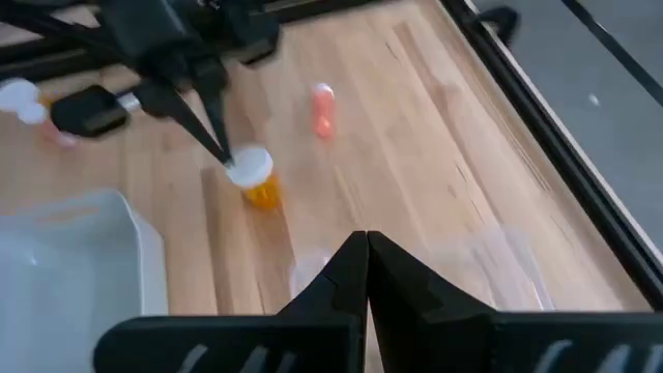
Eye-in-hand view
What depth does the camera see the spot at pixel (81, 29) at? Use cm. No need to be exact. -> ~45 cm
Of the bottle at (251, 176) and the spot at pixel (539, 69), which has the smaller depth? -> the bottle at (251, 176)
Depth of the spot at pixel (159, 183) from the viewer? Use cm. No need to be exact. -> ~40 cm
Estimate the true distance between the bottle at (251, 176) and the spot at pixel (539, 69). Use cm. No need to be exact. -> ~178 cm
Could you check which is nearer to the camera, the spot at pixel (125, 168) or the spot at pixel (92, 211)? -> the spot at pixel (92, 211)
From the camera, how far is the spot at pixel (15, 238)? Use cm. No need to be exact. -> ~31 cm
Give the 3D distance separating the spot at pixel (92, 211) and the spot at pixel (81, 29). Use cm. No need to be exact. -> ~29 cm
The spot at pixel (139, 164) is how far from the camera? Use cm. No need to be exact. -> ~41 cm
